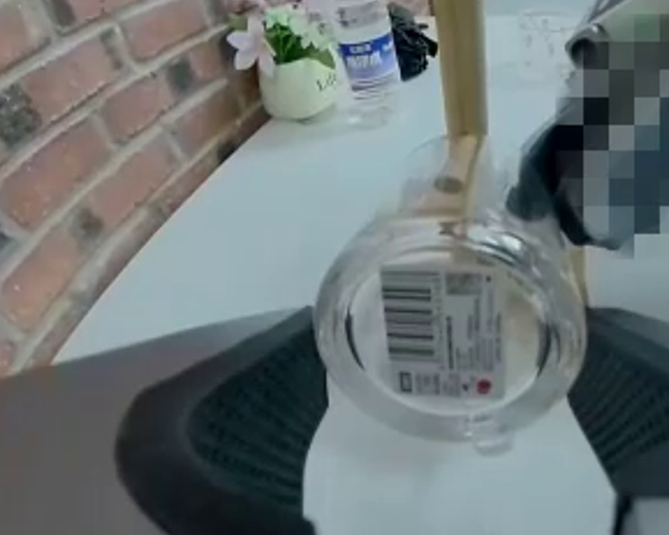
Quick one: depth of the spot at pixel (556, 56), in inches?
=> 13.5
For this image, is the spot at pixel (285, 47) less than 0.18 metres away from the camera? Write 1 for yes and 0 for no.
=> 0
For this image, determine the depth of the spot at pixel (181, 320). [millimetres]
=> 305
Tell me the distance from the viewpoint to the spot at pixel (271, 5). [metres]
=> 0.350
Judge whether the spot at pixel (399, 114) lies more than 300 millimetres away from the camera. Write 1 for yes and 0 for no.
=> 1
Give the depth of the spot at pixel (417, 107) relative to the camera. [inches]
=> 15.7
